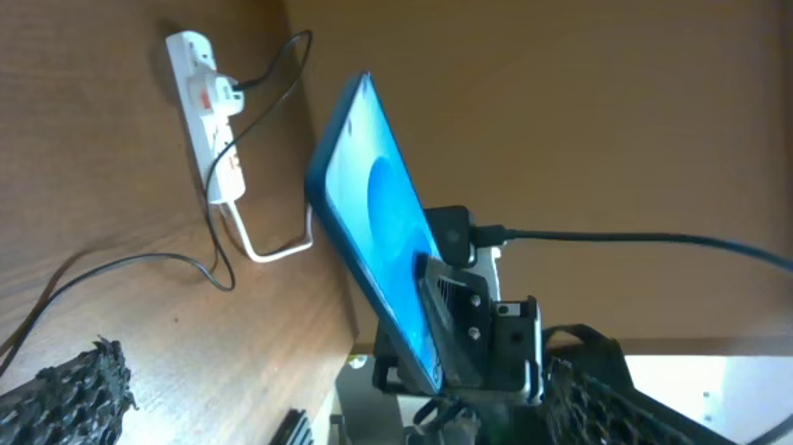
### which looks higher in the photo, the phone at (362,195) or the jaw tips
the phone at (362,195)

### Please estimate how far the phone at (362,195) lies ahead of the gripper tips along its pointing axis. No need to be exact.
approx. 9 cm

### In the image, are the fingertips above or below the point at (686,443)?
above

